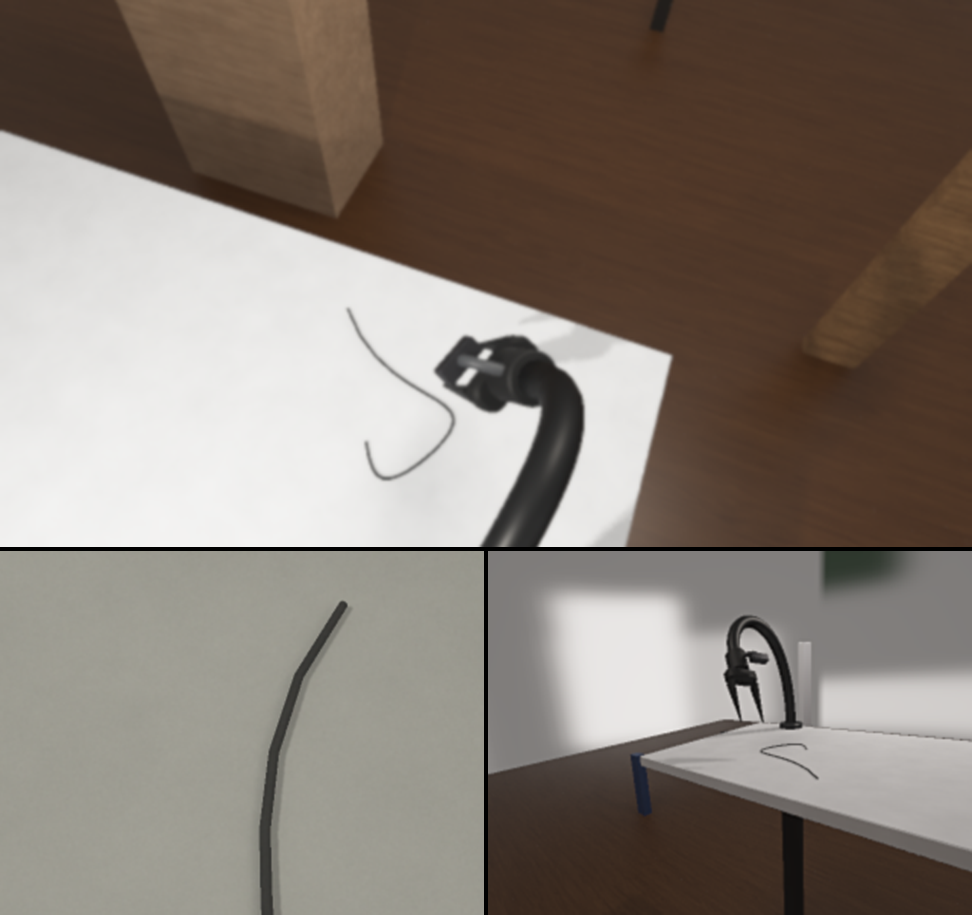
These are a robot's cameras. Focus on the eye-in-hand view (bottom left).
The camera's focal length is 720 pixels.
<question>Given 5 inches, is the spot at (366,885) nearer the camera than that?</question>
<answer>No.</answer>
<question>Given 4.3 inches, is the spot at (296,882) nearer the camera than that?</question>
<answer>No.</answer>
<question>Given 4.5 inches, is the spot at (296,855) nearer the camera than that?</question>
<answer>No.</answer>
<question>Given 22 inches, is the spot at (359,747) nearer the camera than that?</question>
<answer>Yes.</answer>
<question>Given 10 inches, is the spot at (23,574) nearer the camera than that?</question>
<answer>No.</answer>
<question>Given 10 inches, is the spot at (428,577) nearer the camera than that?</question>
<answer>No.</answer>
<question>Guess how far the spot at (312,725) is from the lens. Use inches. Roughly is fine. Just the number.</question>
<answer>12</answer>
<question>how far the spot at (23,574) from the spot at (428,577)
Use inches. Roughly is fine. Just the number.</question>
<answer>8</answer>
